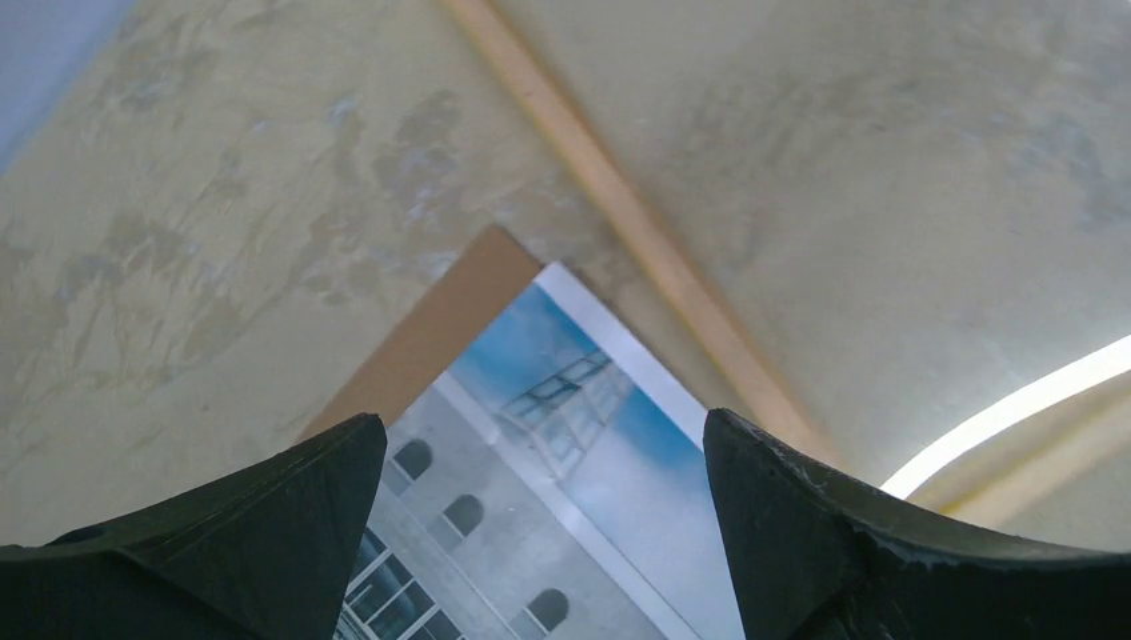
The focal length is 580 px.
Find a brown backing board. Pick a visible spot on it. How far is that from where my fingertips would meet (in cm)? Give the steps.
Where the fingertips would meet: pixel (543, 422), depth ≈ 14.8 cm
Brown backing board: pixel (492, 272), depth ≈ 28.2 cm
Forward = object depth - fingertip depth = 28.2 - 14.8 = 13.4 cm
Right of the fingertips ≈ -3.2 cm
Down from the fingertips ≈ -5.1 cm
Distance = √(forward² + right² + down²) = √(13.4² + (-3.2)² + (-5.1)²) = 14.7 cm
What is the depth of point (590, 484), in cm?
27.1
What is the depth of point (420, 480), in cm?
28.2
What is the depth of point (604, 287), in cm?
27.7
